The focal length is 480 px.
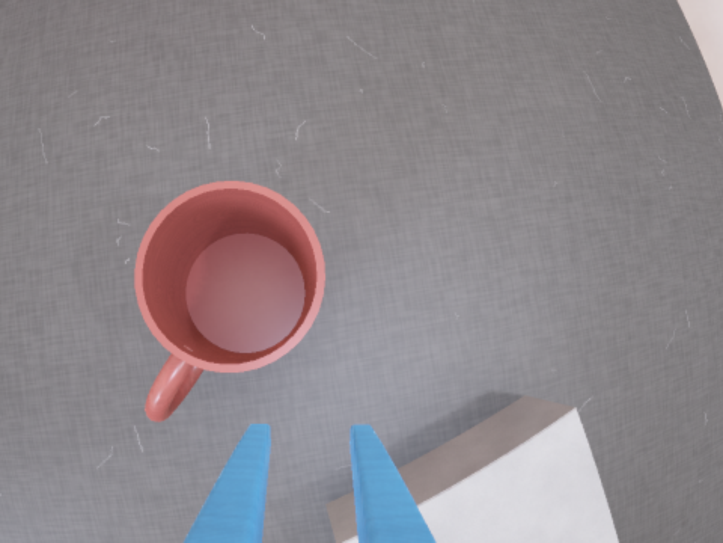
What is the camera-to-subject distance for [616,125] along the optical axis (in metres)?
0.32

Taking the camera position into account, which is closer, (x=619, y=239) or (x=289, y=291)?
(x=289, y=291)

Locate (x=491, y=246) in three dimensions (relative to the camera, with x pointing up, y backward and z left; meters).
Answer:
(0.015, -0.286, -0.080)

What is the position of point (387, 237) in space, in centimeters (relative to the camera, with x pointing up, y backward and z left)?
(1.9, -27.6, -1.5)

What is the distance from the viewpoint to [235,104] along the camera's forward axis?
270 mm

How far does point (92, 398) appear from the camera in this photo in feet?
0.77

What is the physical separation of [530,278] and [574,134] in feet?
0.36

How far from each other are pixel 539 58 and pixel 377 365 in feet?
0.81

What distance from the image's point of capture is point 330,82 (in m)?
0.28

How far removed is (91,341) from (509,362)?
0.25 meters

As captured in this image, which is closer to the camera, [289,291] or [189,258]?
[189,258]

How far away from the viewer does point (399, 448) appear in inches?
10.32

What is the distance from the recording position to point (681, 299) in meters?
0.31

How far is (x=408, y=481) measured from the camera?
0.23m

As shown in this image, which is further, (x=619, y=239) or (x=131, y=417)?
(x=619, y=239)

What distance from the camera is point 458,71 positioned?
0.30 m

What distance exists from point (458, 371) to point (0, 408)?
279 mm
